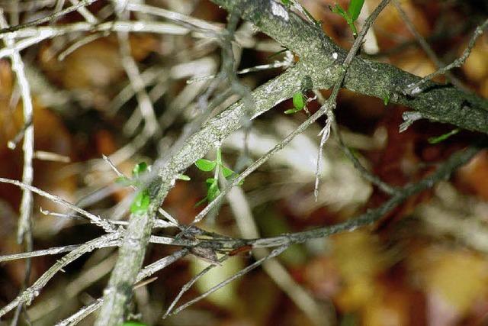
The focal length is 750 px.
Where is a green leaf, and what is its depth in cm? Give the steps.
Location: (443, 137)
Opposite edges: (428, 142), (460, 130)
Apparent size = √((460 - 428)² + (142 - 130)²) = 34 px
Physical size ≈ 1.4 cm
Depth = focal length · physical size / apparent size = 750 · 1.4 / 34 = 30.9 cm
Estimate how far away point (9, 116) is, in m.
0.423
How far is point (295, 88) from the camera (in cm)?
26.3
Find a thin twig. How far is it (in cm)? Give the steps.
Location: (232, 279)
Opposite edges: (169, 314), (287, 245)
Apparent size = √((287 - 169)² + (314 - 245)²) = 137 px
Physical size ≈ 5.2 cm
Depth = focal length · physical size / apparent size = 750 · 5.2 / 137 = 28.5 cm
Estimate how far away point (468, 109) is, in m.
0.301
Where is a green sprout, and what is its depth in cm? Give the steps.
Location: (214, 180)
Opposite edges: (210, 201), (219, 147)
Apparent size = √((219 - 210)² + (201 - 147)²) = 55 px
Physical size ≈ 1.9 cm
Depth = focal length · physical size / apparent size = 750 · 1.9 / 55 = 25.9 cm
